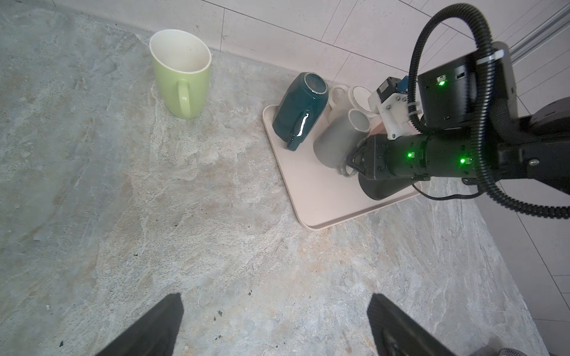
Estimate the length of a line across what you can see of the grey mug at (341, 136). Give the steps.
Real size ≈ 12.2 cm
Edges: (331, 168), (351, 108)
Apparent size = √((351 − 331)² + (168 − 108)²) = 63 px
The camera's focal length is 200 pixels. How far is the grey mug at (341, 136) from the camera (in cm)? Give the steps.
Depth = focal length × real size / apparent size = 200 × 12.2 / 63 = 38.7 cm
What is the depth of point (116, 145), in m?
0.31
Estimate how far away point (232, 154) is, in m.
0.37
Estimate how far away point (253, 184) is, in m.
0.36
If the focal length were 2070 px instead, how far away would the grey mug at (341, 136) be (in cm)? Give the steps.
Depth = focal length × real size / apparent size = 2070 × 12.2 / 63 = 400.9 cm
